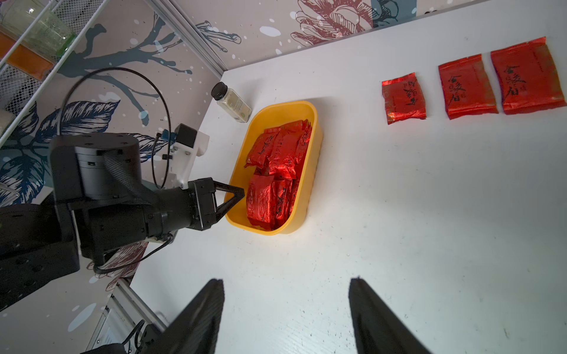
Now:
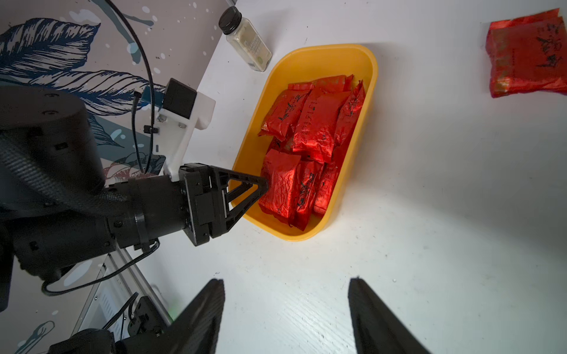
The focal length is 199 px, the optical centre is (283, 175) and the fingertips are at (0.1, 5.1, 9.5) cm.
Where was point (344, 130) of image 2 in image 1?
[300, 155]
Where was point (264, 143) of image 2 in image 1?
[250, 173]
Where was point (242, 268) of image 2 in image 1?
[238, 275]
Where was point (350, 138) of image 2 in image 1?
[304, 158]
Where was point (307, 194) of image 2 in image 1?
[282, 203]
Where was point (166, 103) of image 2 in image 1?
[177, 139]
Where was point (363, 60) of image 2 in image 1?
[309, 109]
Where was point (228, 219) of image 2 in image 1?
[217, 213]
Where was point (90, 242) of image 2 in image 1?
[133, 228]
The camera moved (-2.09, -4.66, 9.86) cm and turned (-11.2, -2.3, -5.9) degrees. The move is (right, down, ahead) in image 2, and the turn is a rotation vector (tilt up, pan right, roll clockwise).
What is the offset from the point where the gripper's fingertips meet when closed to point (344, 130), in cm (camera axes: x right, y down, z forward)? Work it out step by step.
Same point in image 1: (300, 155)
Lens distortion: small
Corrected for the turn = (300, 155) rotated by (11.2, 2.3, 5.9) degrees = (313, 117)
Shift in x = 313 − 344 = -31 px
Pixels from centre = 313 − 283 = 30 px
Depth = (focal length × move right − pixels from centre × move ahead) ÷ shift = (199 × (-2.09) − 30 × 9.86) ÷ (-31) = (-415.91 − 295.8) ÷ (-31) = -711.71 ÷ (-31) = 23.0 cm
Right of the camera ≈ 6.9 cm
Down from the camera ≈ -4.8 cm
Offset = (right, down, depth) − fingertips = (6.9, -4.8, 23.0) − (0.1, 5.1, 9.5) = (6.8, -9.9, 13.5) cm
Between the fingers? no
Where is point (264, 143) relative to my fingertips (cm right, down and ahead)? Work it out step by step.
Same point in image 1: (250, 173)
Lens distortion: small, but non-square pixels can throw off triangulation
Depth ≈ 31.7 cm
Right of the camera ≈ -3.0 cm
Down from the camera ≈ -4.6 cm
Offset = (right, down, depth) − fingertips = (-3.0, -4.6, 31.7) − (0.1, 5.1, 9.5) = (-3.1, -9.7, 22.2) cm
Between the fingers? no
